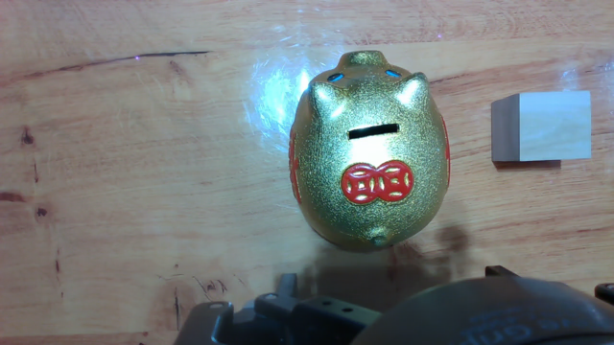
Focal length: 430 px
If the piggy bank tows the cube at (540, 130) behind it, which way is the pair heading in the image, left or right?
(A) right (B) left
B
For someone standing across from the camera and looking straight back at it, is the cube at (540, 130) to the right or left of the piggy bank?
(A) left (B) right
A
